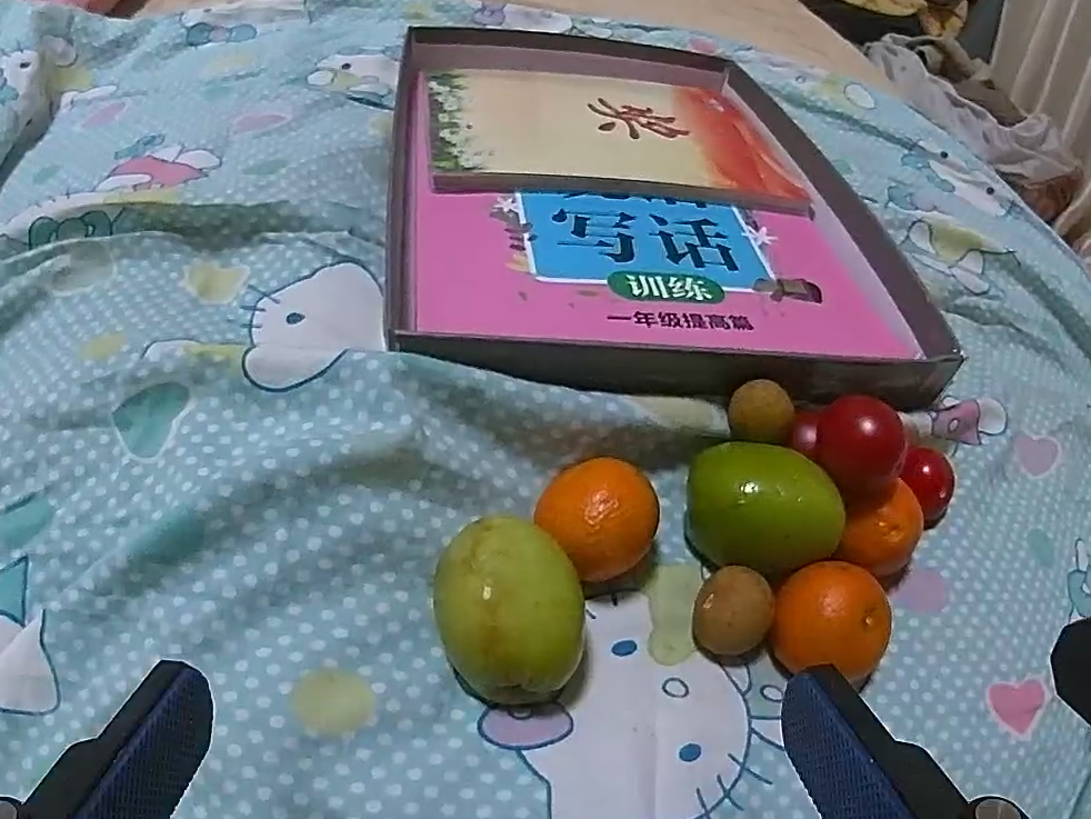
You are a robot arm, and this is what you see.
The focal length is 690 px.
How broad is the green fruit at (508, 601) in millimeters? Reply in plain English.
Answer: Looks like 39 millimetres.
